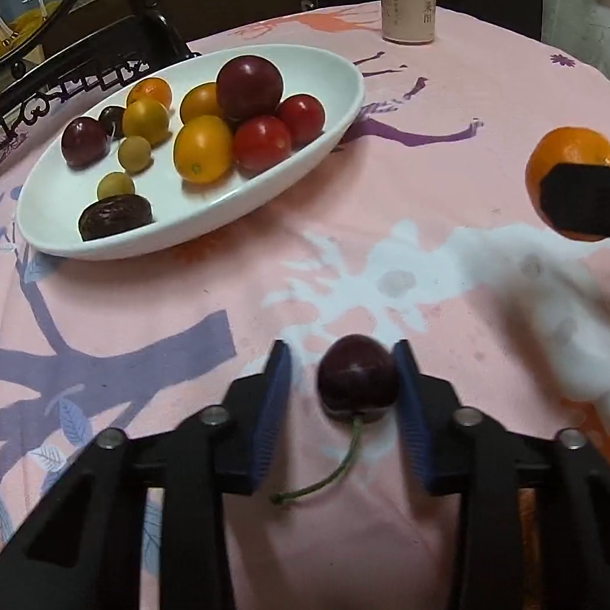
What's the camera's distance to the dark brown fruit at pixel x=356, y=376? Report lengths in centimeters. Just the number. Answer: 10.1
Set the gripper width for the dark brown fruit at pixel x=356, y=376: how wide is it? Report lengths in centimeters. Just the number. Answer: 2.5
Depth to the white plate, please. Report lengths in centimeters. Just the number. Answer: 19.7
